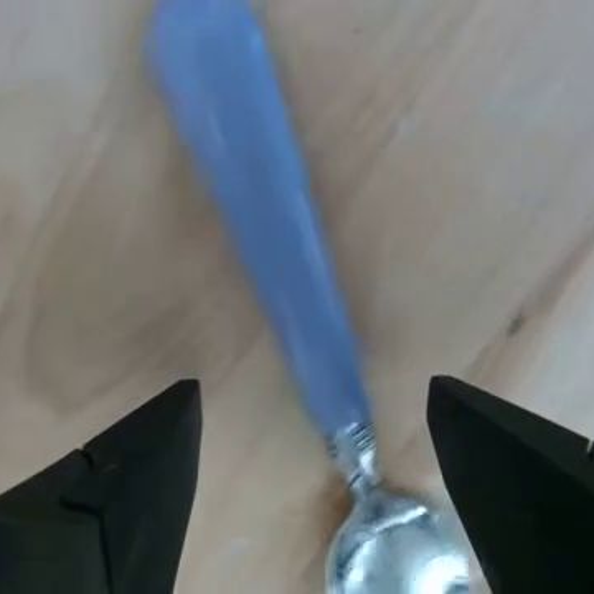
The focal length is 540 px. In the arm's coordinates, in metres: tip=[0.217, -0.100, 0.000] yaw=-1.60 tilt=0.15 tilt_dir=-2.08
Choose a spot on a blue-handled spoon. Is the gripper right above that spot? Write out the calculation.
Blue-handled spoon: at (282, 330)
Going straight down, the gripper lands at: (303, 375)
Offset right in the image ≈ -0.004 m
Offset up in the image ≈ 0.011 m
Image right, in the arm's axes = (cos(yaw), sin(yaw)) = (cos(-1.60), sin(-1.60)) = (-0.029, -1.000)
Image up, in the arm's axes = (-sin(yaw), cos(yaw)) = (1.000, -0.029)
Move = offset right · image right + offset up · image up = -0.004 · (-0.029, -1.000) + 0.011 · (1.000, -0.029) = (0.011, 0.004) m
Goal = tip + move = (0.217, -0.100) + (0.011, 0.004) = (0.228, -0.096) m
Length of the move = √(0.011² + 0.004²) = 0.012 m
Lined up (within 0.02 m)? 0.012 < 0.02, so yes
